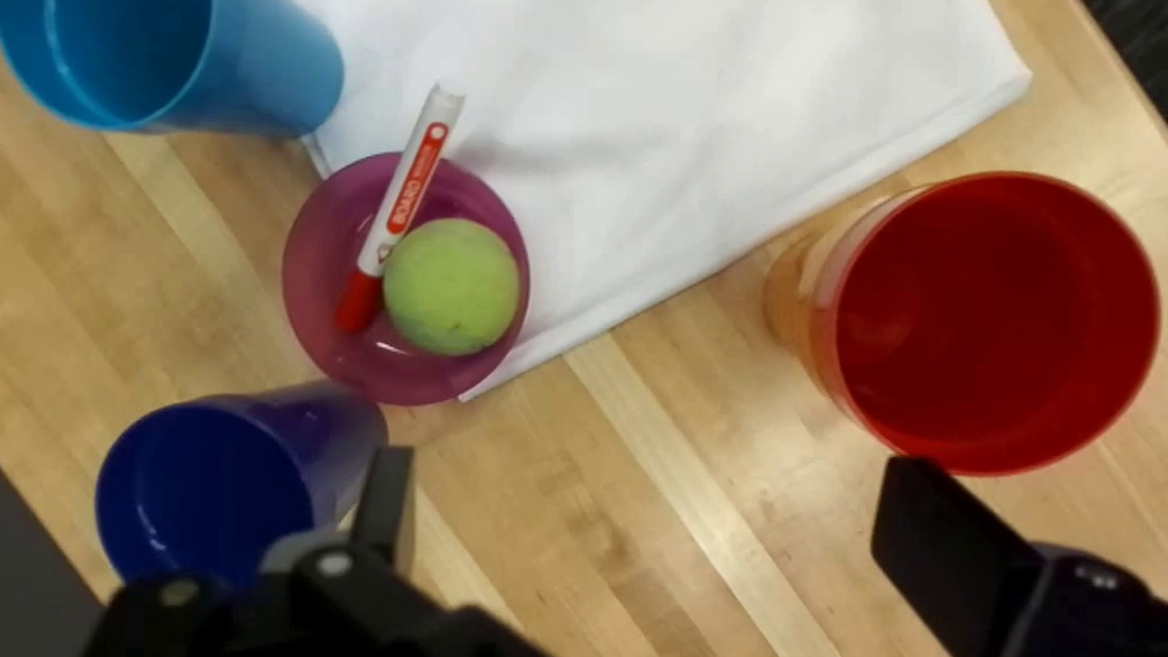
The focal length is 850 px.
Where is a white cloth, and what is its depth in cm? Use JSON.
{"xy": [679, 105], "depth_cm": 41.1}
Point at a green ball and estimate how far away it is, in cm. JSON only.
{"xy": [452, 288], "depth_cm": 37.5}
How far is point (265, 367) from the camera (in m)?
0.471
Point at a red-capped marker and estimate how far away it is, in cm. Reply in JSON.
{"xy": [409, 185], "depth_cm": 38.2}
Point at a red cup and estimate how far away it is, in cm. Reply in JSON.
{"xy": [997, 325], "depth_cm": 32.3}
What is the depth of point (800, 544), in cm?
44.1
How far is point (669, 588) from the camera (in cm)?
45.5
